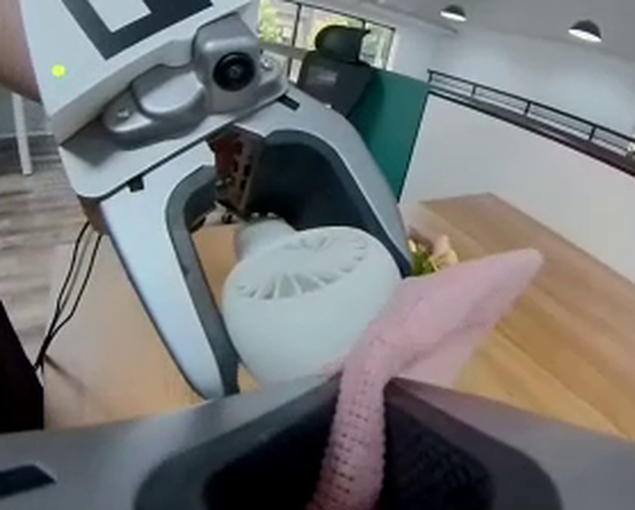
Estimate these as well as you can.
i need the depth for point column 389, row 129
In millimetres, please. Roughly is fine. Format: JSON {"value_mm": 1308}
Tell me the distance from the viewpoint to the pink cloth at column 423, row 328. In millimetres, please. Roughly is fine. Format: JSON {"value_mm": 111}
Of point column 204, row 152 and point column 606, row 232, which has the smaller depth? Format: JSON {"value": "point column 204, row 152"}
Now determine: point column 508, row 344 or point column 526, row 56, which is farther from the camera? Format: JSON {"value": "point column 526, row 56"}
